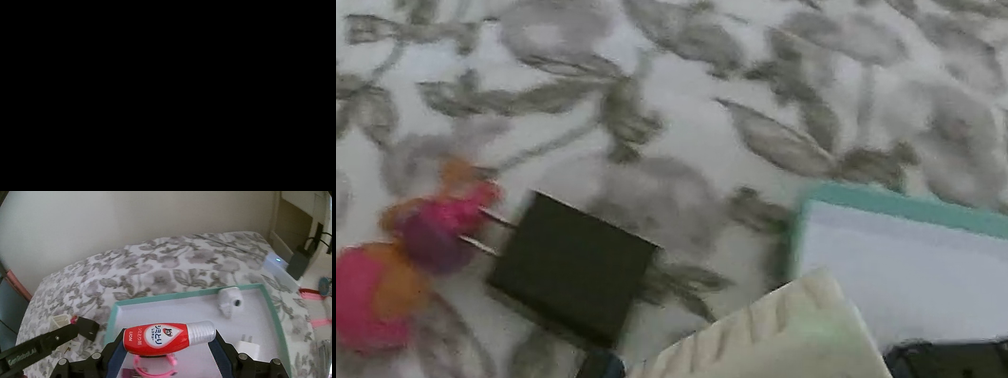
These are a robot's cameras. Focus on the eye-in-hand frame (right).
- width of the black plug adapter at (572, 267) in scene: 4.7 cm
